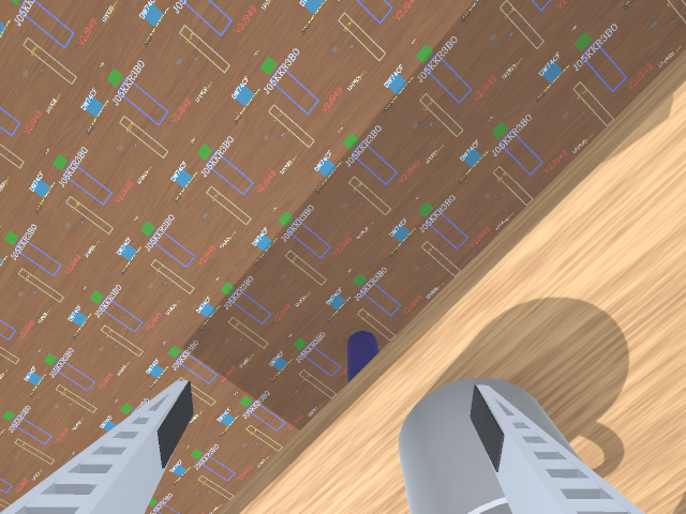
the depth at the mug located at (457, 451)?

Roughly 18.0 cm

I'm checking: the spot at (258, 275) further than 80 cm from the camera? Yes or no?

Yes

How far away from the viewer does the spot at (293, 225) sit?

Roughly 102.6 cm

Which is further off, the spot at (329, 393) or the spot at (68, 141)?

The spot at (329, 393)

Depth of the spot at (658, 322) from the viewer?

Roughly 21.2 cm

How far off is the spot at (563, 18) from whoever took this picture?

Roughly 88.9 cm

